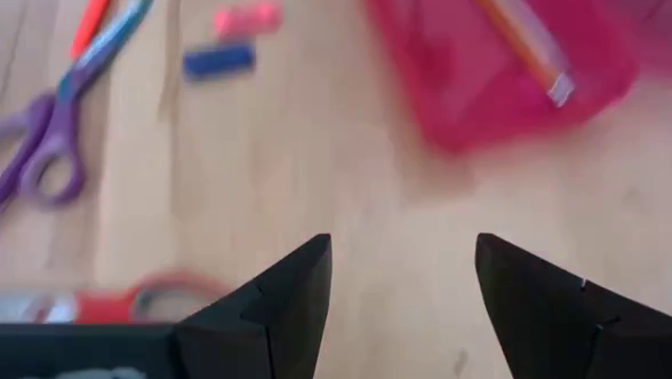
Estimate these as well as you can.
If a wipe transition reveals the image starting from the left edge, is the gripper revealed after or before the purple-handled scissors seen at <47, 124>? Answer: after
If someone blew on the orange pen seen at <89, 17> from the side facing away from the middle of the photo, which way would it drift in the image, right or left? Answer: right
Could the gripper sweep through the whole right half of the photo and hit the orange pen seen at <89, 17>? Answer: no
